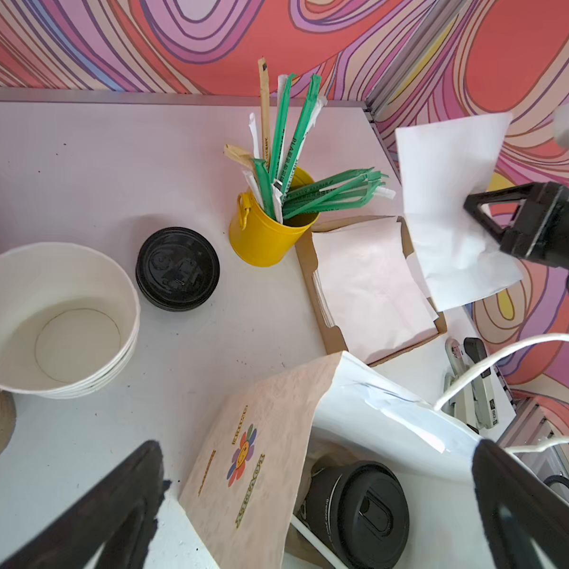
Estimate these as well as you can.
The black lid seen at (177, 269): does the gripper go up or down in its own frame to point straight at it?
down
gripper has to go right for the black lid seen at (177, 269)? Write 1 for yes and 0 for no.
0
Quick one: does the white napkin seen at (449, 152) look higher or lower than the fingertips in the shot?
higher
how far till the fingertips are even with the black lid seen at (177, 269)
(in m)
0.288
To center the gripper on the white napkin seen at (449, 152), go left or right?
right
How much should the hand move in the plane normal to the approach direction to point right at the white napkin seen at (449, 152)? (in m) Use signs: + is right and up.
[0.155, 0.044]
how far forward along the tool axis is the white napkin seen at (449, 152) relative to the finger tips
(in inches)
13.0
